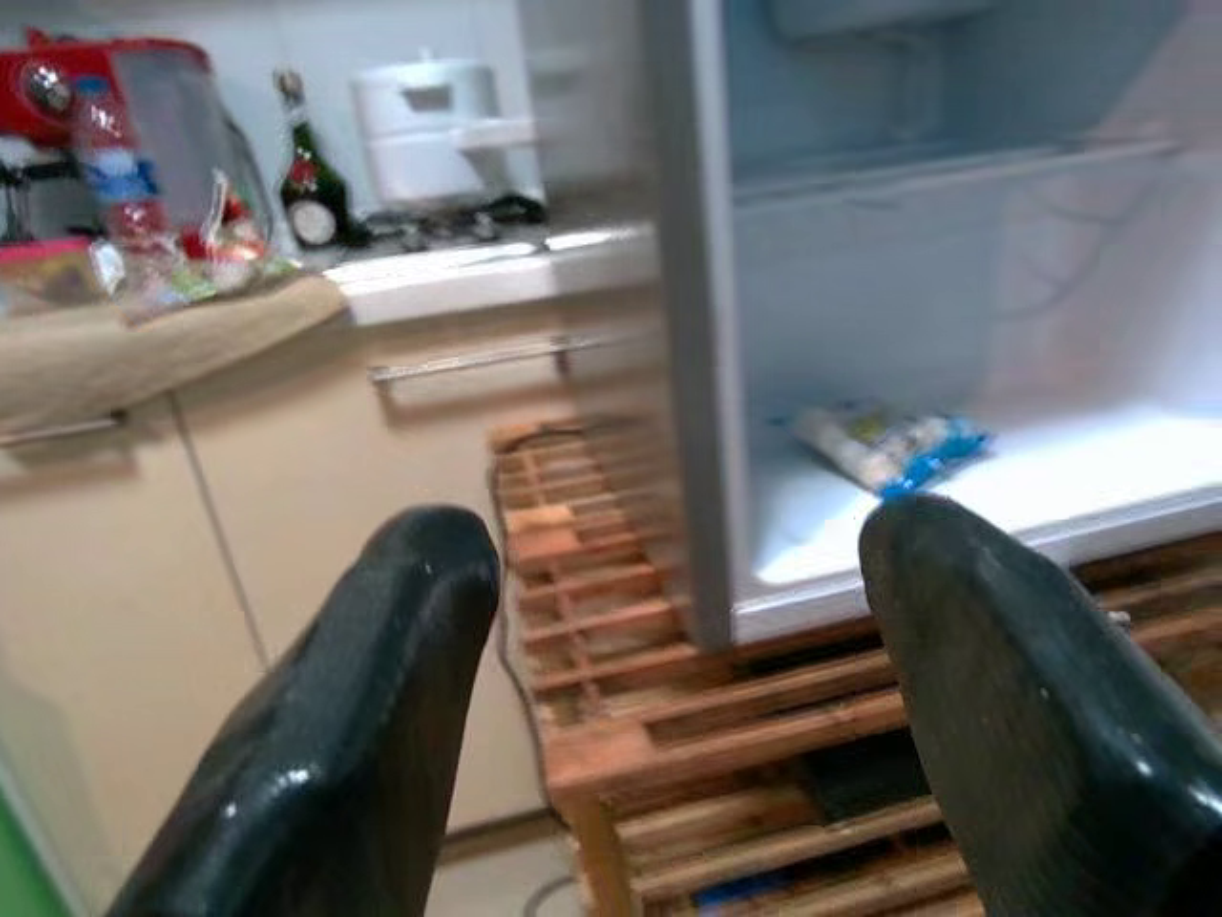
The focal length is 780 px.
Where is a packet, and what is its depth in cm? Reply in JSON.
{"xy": [890, 446], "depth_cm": 51.3}
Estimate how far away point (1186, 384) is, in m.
0.53
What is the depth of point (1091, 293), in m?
0.59
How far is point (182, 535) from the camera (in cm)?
79.4
